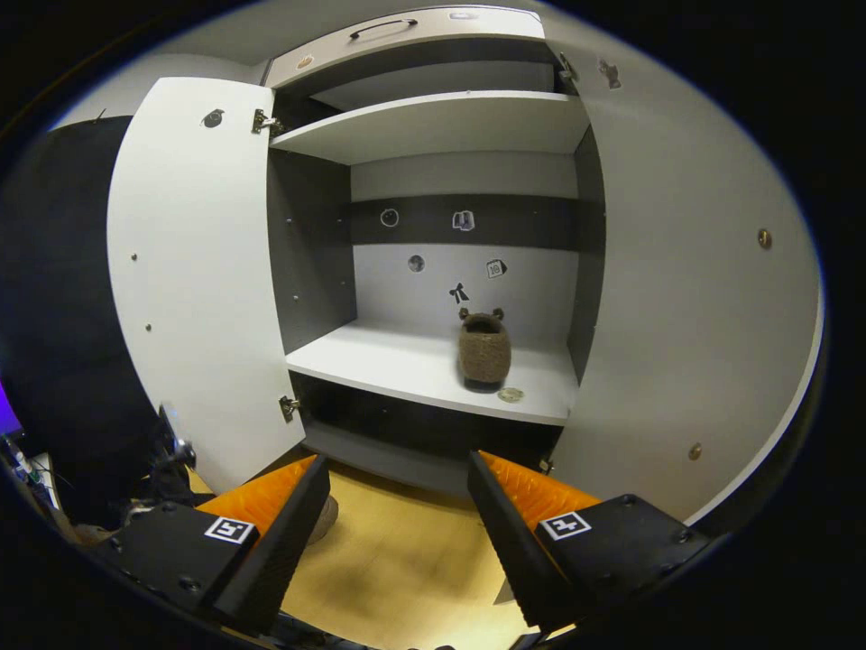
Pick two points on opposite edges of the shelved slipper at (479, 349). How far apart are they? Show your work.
Real span ≈ 7.6 cm
Edges: (457, 349), (511, 351)
Span in the image = √((511 − 457)² + (351 − 349)²) = 54 px
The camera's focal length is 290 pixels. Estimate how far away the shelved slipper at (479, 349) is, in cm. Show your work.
Depth = focal length × real span / span in the image = 290 × 7.6 / 54 = 40.8 cm
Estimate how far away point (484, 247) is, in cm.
53.4
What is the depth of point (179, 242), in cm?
28.3
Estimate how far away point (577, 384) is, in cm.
37.4
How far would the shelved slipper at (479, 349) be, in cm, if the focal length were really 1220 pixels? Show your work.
Depth = focal length × real span / span in the image = 1220 × 7.6 / 54 = 171.7 cm
